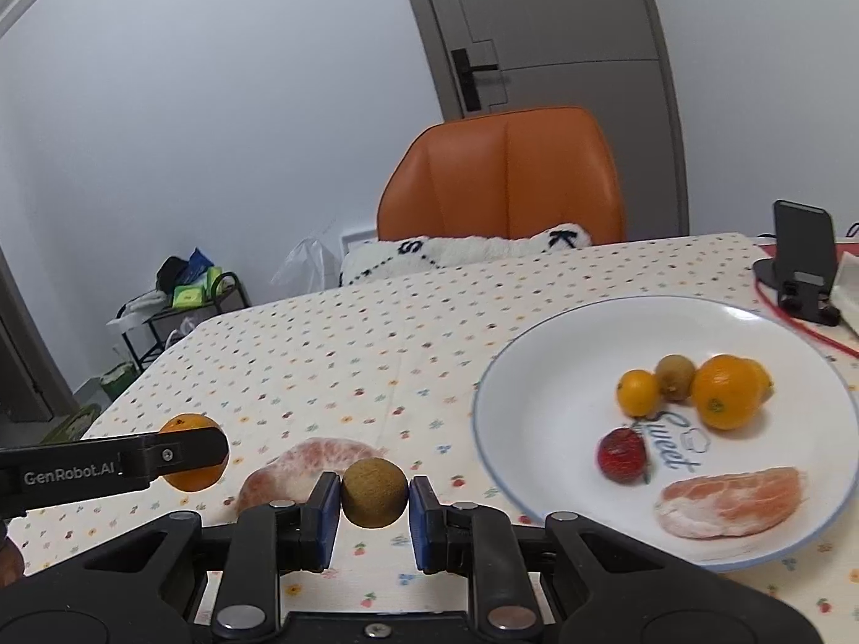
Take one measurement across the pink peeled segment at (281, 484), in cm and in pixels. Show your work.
True size ~ 7.8 cm
Endpoints: (237, 512), (353, 440)
Apparent size = sqrt((353 - 237)**2 + (512 - 440)**2) = 137 px
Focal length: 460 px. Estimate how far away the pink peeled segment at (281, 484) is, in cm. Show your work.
Distance from the camera = focal length * true size / apparent size = 460 * 7.8 / 137 = 26.2 cm
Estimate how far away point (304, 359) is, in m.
0.41
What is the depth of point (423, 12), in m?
1.23
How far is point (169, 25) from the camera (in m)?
1.35
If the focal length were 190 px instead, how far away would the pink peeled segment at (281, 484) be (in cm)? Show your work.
Distance from the camera = focal length * true size / apparent size = 190 * 7.8 / 137 = 10.8 cm
